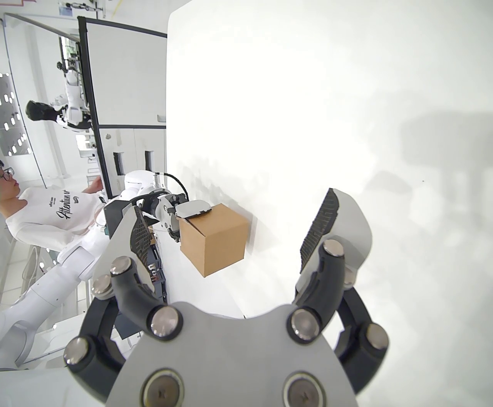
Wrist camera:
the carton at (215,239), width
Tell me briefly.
The estimated width of the carton at (215,239) is 9.5 centimetres.
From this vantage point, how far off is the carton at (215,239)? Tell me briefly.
Looking through the camera, the carton at (215,239) is about 27.1 centimetres away.
